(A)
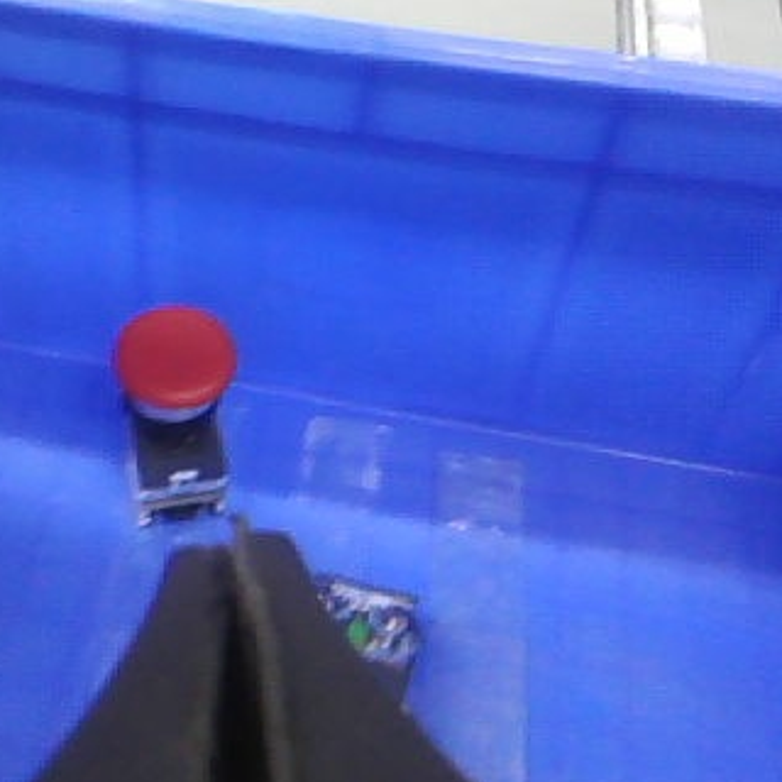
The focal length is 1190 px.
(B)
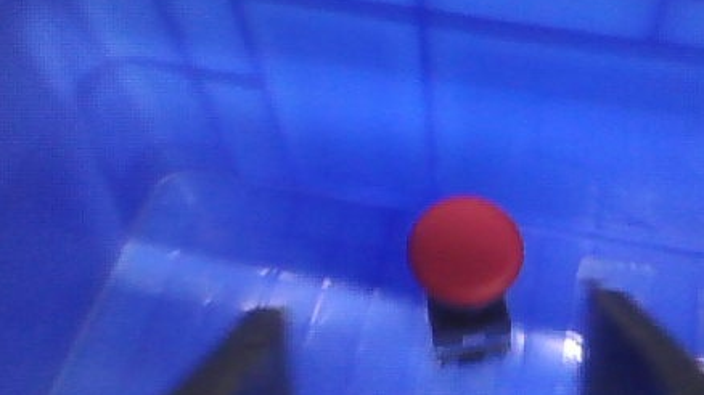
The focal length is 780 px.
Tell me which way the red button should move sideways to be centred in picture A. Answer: Right.
